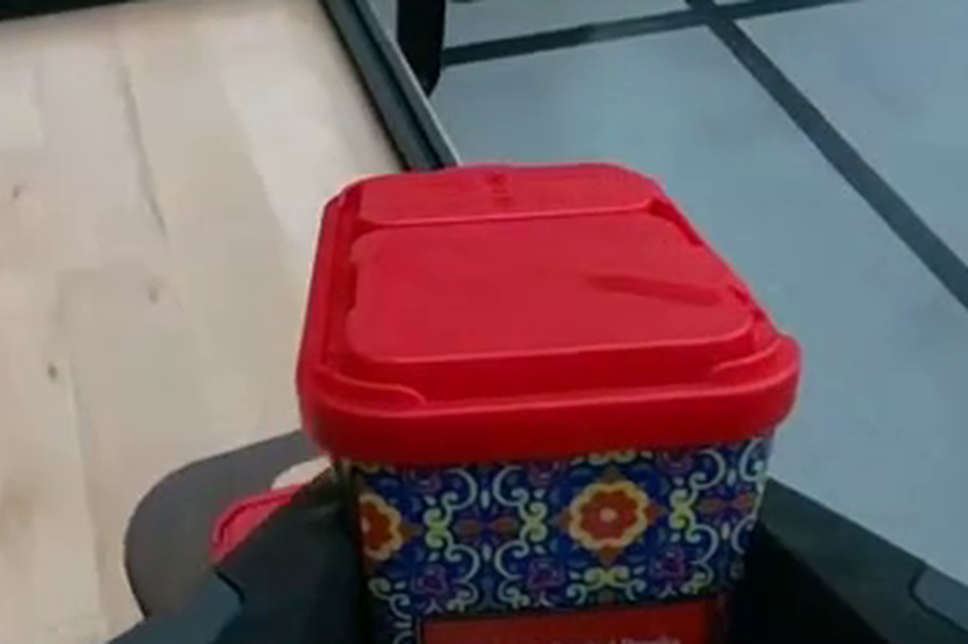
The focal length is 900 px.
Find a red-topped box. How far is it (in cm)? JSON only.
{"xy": [546, 465], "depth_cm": 8.0}
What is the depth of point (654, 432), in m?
0.08
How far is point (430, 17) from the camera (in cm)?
58.0
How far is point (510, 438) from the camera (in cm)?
7.8
